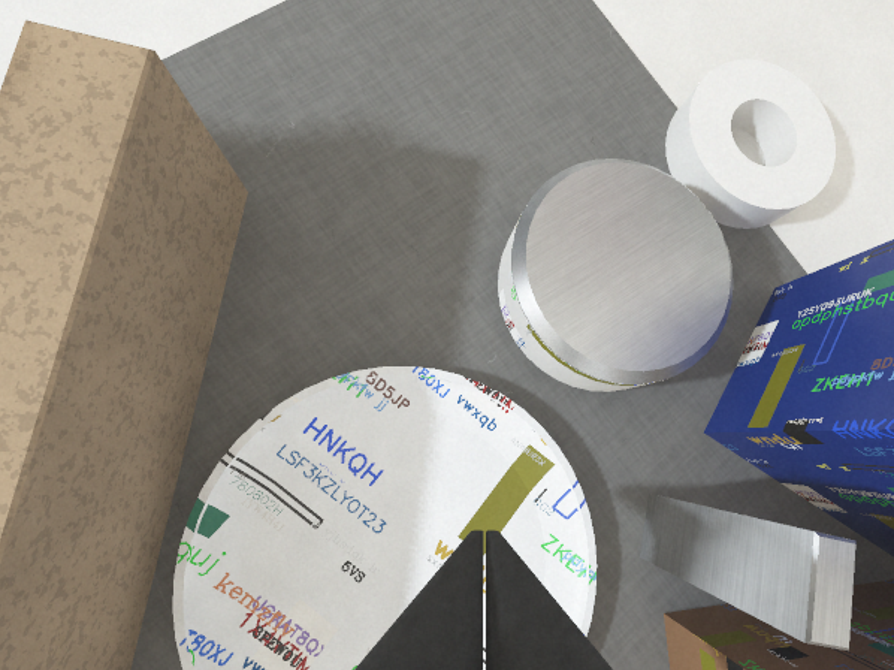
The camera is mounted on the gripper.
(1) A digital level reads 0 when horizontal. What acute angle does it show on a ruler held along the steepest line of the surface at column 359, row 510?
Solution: 0 degrees
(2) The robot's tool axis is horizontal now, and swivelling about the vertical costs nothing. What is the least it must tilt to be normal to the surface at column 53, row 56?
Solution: 90 degrees
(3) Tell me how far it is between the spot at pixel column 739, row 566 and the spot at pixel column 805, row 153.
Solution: 17.9 centimeters
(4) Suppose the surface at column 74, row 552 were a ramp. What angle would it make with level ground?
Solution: 90 degrees
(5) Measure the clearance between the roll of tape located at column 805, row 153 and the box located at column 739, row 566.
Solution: 12.5 centimeters
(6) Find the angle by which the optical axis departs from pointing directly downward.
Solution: 13 degrees
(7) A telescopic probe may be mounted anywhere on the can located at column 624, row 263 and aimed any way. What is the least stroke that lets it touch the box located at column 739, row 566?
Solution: 4.3 centimeters
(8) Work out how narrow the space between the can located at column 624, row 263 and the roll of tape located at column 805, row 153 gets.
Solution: 2.3 centimeters
